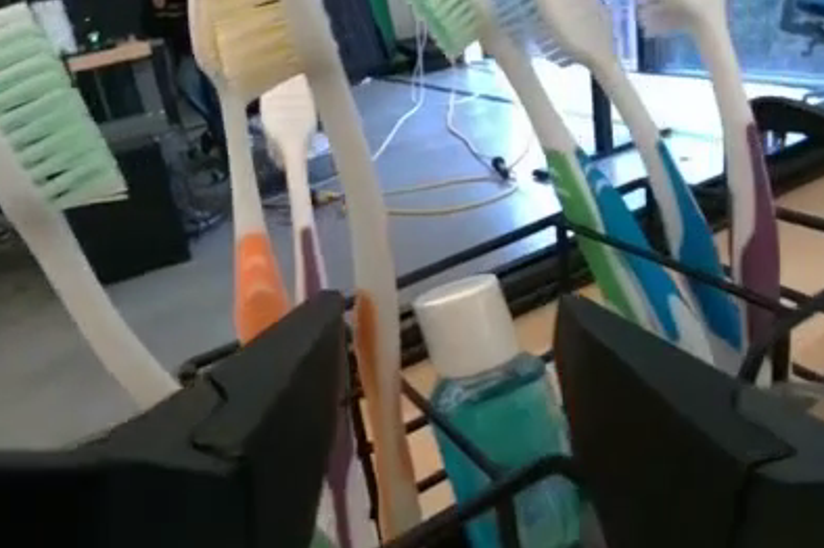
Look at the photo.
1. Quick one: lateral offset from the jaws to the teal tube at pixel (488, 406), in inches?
right by 0.5 inches
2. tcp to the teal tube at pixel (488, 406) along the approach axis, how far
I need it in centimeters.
3.6 centimeters
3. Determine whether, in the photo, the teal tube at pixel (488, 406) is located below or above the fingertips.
below
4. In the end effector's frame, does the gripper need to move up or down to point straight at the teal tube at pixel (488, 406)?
down
